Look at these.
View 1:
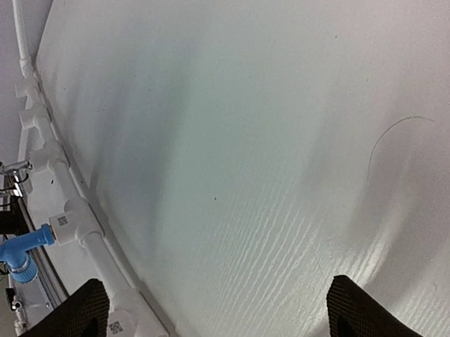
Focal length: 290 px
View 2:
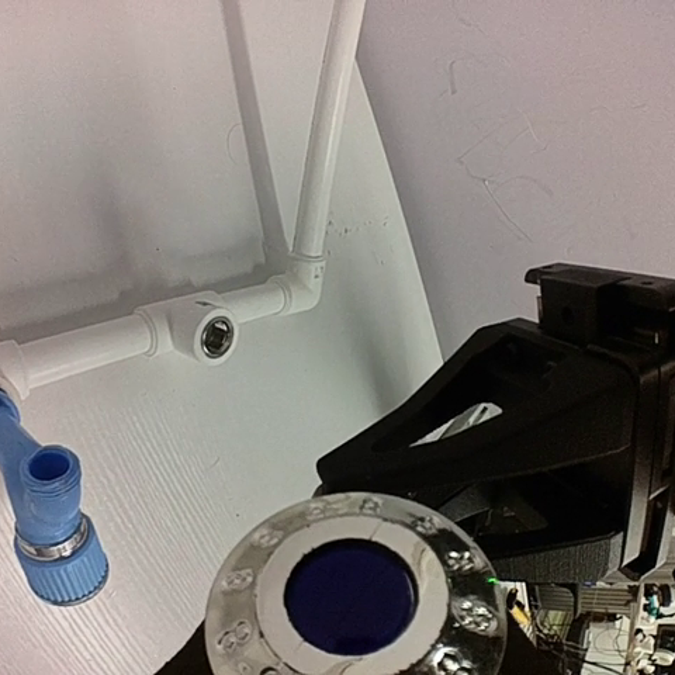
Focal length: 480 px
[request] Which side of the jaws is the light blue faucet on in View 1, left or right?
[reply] left
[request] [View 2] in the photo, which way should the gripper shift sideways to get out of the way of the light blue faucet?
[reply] right
